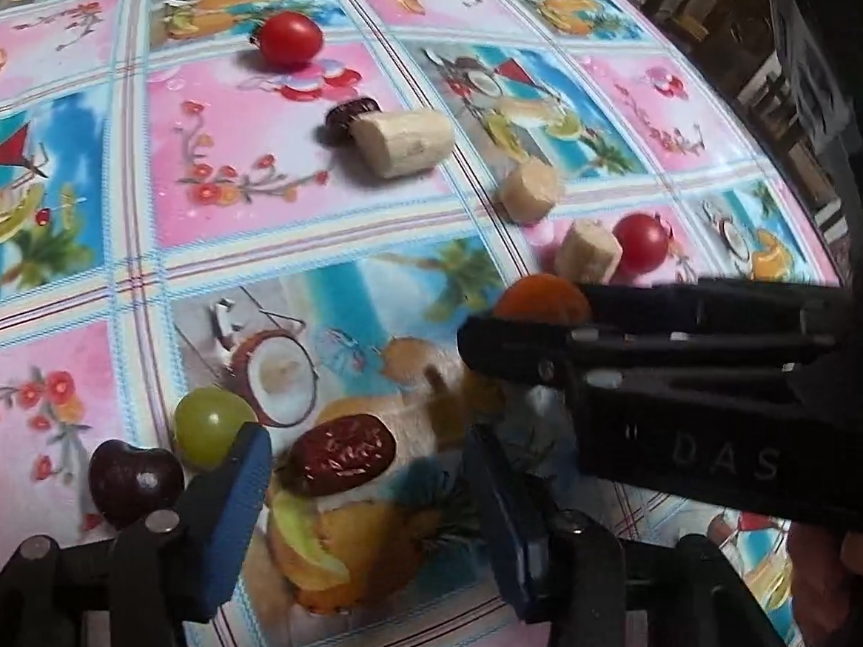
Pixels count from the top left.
Suppose a calibration error shifted a marker from the green grape at x=209, y=417 to the date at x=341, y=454. In which direction is the shift, left or right? Answer: right
After turning the image a quarter turn counterclockwise, would the green grape at x=209, y=417 sit below or above the date? Answer: below
If this scene were split into depth-ordered layers for compositing, would the layer for the tomato at x=288, y=39 sit above the layer for the date? Answer: no
The tomato at x=288, y=39 would vanish from the frame earliest under a pan in which direction, right or left? Answer: right
Pulled directly away from the camera, would the tomato at x=288, y=39 lead the way ahead of the date? Answer: yes
